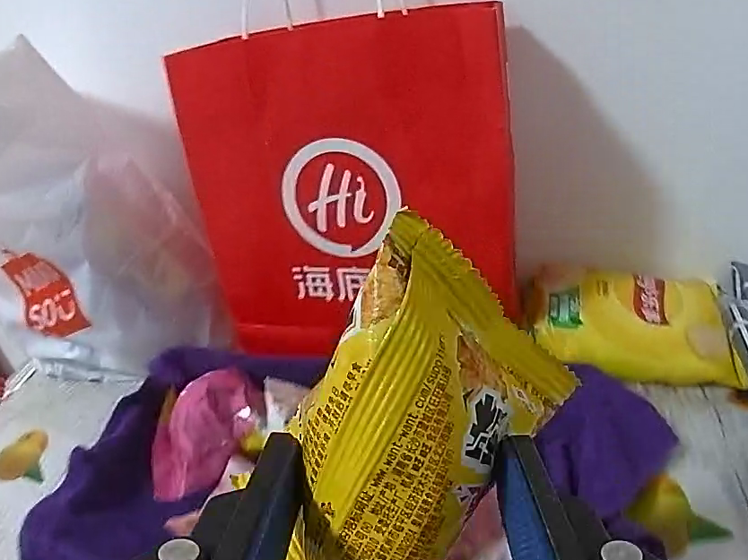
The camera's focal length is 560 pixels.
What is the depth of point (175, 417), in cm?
33.2
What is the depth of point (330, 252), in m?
0.383
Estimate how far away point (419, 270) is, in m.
0.105
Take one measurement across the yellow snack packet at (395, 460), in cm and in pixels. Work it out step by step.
Physical size ≈ 4.1 cm
Edge pixels: (305, 399), (470, 511)
Apparent size = √((470 - 305)² + (511 - 399)²) = 199 px
